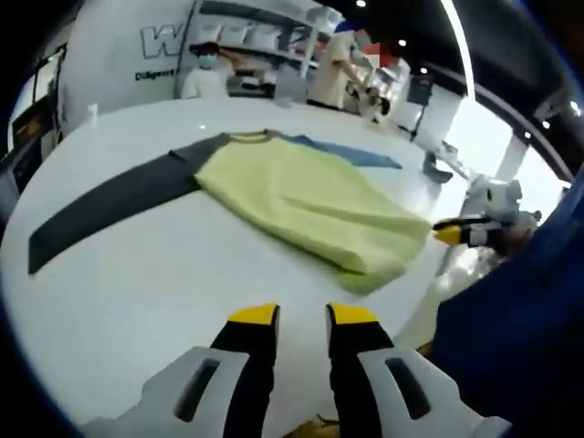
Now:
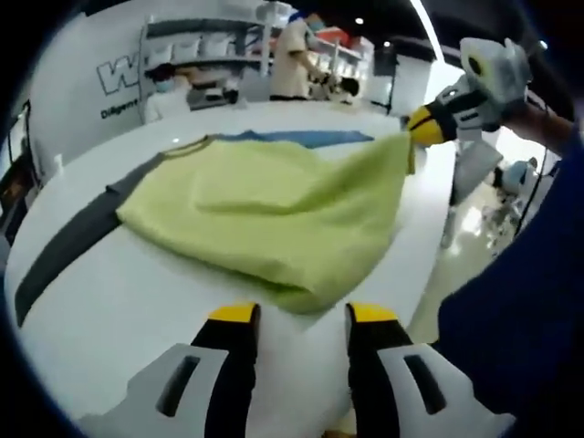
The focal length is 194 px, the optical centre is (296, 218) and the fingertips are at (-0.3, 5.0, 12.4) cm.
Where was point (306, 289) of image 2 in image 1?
[363, 274]
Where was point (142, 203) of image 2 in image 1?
[221, 176]
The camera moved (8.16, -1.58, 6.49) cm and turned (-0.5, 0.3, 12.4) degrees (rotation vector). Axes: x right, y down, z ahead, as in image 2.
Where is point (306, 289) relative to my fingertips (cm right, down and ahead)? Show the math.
In image 1: (363, 274)
Lens distortion: too large to triangulate
Estimated depth ~ 13.0 cm
Right of the camera ~ 0.7 cm
Down from the camera ~ 5.0 cm
Offset = (right, down, depth) - fingertips = (0.7, 5.0, 13.0) - (-0.3, 5.0, 12.4) = (1.0, 0.0, 0.6) cm
Between the fingers? maybe
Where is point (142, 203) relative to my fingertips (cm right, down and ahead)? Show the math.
In image 1: (221, 176)
Lens distortion: too large to triangulate
Estimated depth ~ 18.7 cm
Right of the camera ~ -19.4 cm
Down from the camera ~ -1.8 cm
Offset = (right, down, depth) - fingertips = (-19.4, -1.8, 18.7) - (-0.3, 5.0, 12.4) = (-19.1, -6.8, 6.3) cm
Between the fingers? no
